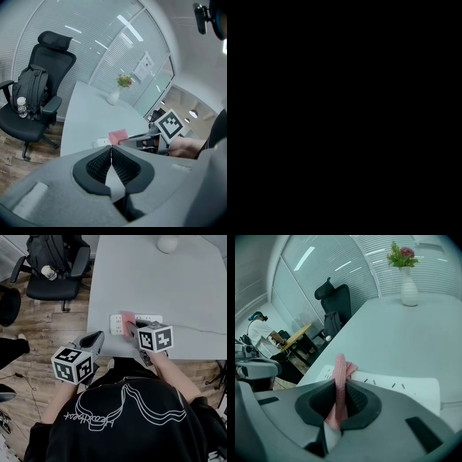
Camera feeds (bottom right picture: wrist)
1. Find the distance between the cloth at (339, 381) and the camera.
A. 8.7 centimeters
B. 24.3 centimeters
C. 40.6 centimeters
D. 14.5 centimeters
A. 8.7 centimeters
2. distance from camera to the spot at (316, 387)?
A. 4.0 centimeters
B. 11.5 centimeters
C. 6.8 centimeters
C. 6.8 centimeters
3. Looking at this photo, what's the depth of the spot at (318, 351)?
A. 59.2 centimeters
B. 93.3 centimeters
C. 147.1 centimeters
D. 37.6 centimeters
B. 93.3 centimeters
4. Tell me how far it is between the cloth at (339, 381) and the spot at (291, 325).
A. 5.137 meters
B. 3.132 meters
B. 3.132 meters
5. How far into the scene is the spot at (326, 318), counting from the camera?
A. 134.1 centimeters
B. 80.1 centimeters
B. 80.1 centimeters
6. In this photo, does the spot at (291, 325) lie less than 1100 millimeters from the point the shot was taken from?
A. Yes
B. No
B. No
